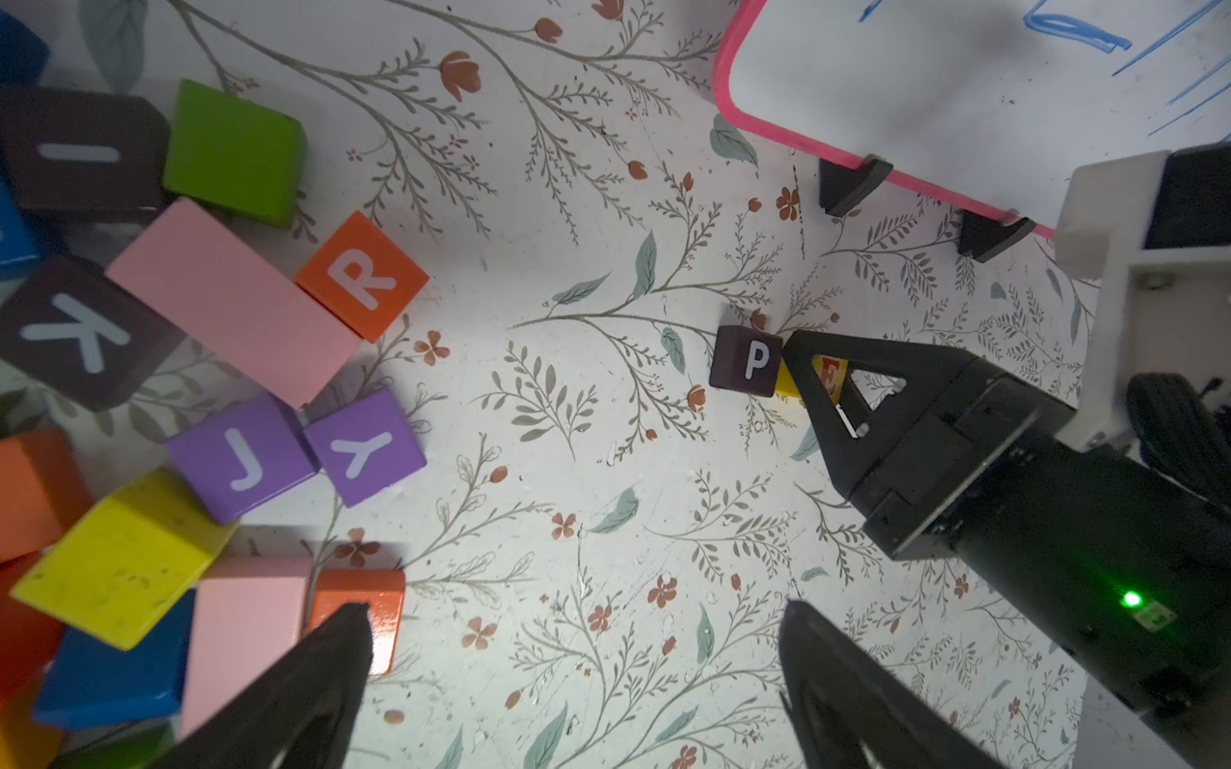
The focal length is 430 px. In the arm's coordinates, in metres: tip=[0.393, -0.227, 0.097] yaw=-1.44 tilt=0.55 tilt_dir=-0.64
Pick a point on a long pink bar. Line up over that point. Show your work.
Long pink bar: pixel (233, 300)
Going straight down, the gripper lands at: (498, 488)
Error right in the image ≈ -0.081 m
Error up in the image ≈ 0.071 m
Image right, in the arm's axes = (cos(yaw), sin(yaw)) = (cos(-1.44), sin(-1.44)) = (0.130, -0.991)
Image up, in the arm's axes = (-sin(yaw), cos(yaw)) = (0.991, 0.130)
Move = error right × image right + error up × image up = -0.081 × (0.130, -0.991) + 0.071 × (0.991, 0.130) = (0.060, 0.090) m
Target = tip + move = (0.393, -0.227) + (0.060, 0.090) = (0.453, -0.137) m
Distance to move = √(0.060² + 0.090²) = 0.108 m
Lined up already (within 0.02 m)? 0.108 ≥ 0.02, so no
